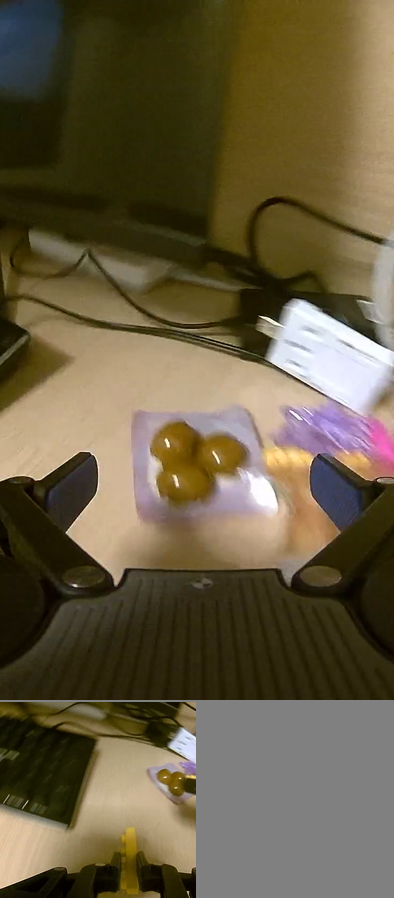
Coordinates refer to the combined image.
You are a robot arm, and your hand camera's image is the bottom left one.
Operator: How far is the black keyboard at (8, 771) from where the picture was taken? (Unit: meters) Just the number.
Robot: 0.191
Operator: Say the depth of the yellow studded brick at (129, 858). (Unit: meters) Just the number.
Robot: 0.140
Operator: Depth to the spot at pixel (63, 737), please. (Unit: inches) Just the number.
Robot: 8.9
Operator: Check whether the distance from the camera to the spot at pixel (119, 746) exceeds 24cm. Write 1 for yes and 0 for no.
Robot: 1
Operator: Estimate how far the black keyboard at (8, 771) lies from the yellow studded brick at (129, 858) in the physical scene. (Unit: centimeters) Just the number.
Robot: 15.5
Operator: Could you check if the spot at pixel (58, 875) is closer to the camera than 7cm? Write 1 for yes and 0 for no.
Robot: 0
